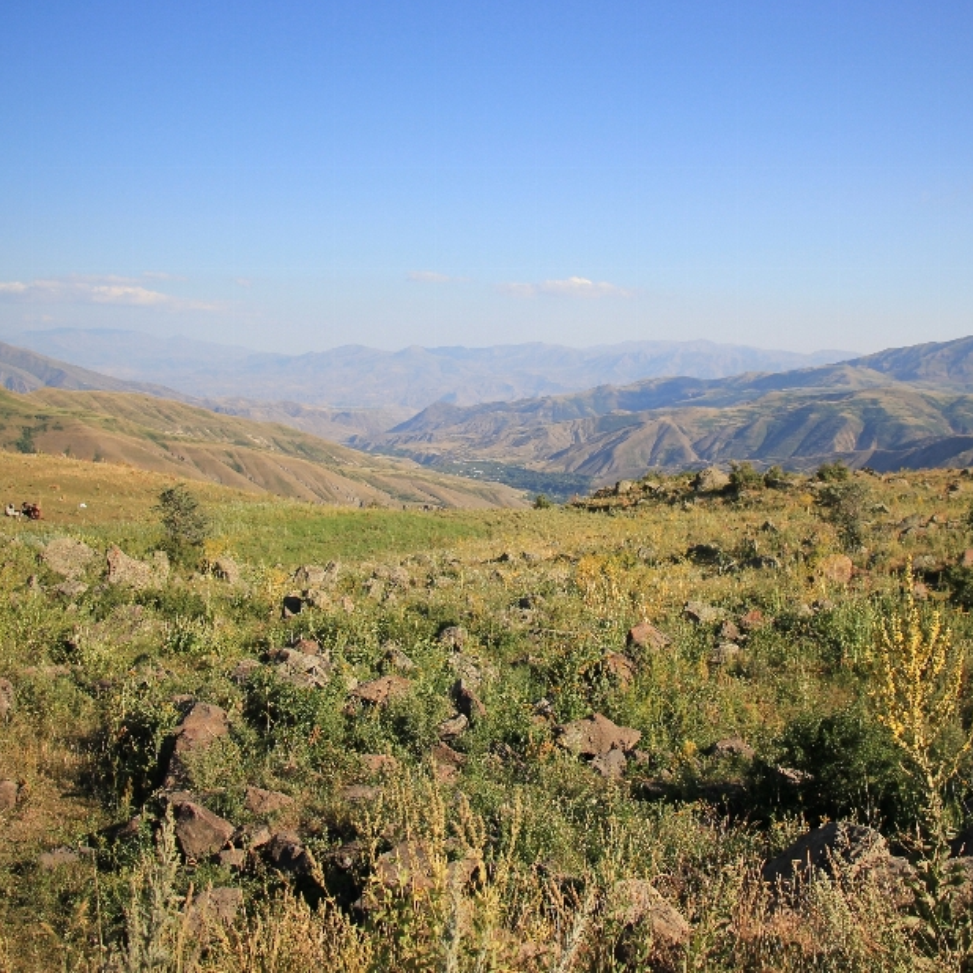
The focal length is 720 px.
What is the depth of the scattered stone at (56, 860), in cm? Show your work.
Edge pixels: (39, 866), (81, 852)
Actual size ≈ 35.4 cm
Apparent size = √((81 - 39)² + (866 - 852)²) = 44 px
Depth = focal length × actual size / apparent size = 720 × 35.4 / 44 = 579.3 cm
